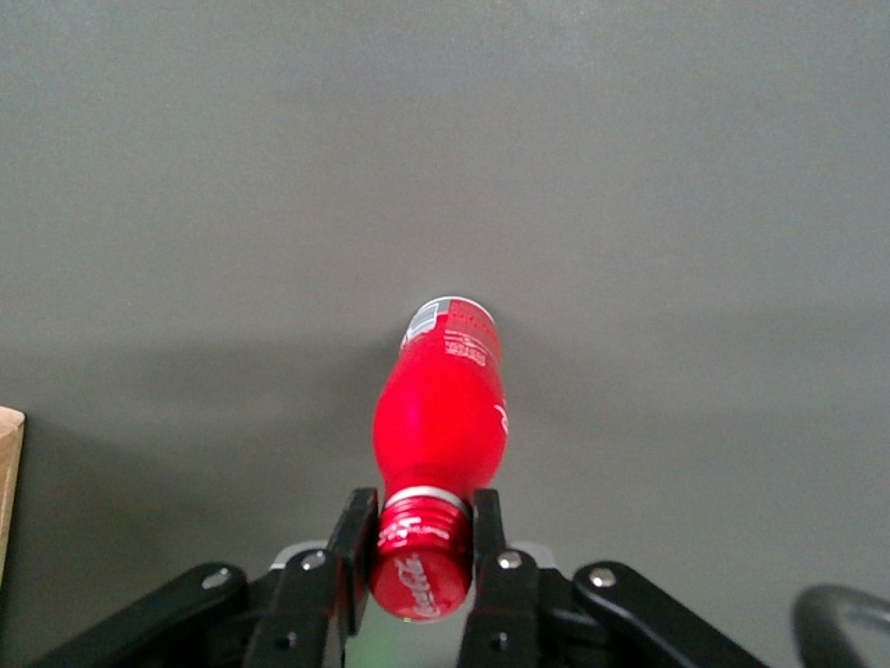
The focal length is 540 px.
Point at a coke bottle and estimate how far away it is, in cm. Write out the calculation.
Location: (440, 418)
Edges: (375, 444), (493, 473)
Size in pixels = sqrt((493 - 375)**2 + (473 - 444)**2) = 122 px
Real size ~ 4.0 cm
Distance from the camera = focal length * real size / size in pixels = 540 * 4.0 / 122 = 17.7 cm
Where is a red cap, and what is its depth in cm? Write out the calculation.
Location: (422, 576)
Edges: (414, 619), (433, 498)
Size in pixels = sqrt((433 - 414)**2 + (619 - 498)**2) = 122 px
Real size ~ 3.0 cm
Distance from the camera = focal length * real size / size in pixels = 540 * 3.0 / 122 = 13.3 cm
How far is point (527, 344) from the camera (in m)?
0.314
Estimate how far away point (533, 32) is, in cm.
26.6
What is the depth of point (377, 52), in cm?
26.3
